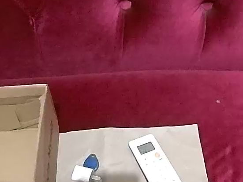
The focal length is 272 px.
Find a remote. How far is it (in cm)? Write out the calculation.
Pixel: (158, 171)
Endpoints: (144, 178), (171, 164)
Size in pixels = sqrt((171 - 144)**2 + (178 - 164)**2) = 30 px
Actual size ~ 5.1 cm
Distance from the camera = focal length * actual size / size in pixels = 272 * 5.1 / 30 = 46.2 cm
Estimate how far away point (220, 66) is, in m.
0.61
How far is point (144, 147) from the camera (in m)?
0.47
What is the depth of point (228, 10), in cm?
51.8
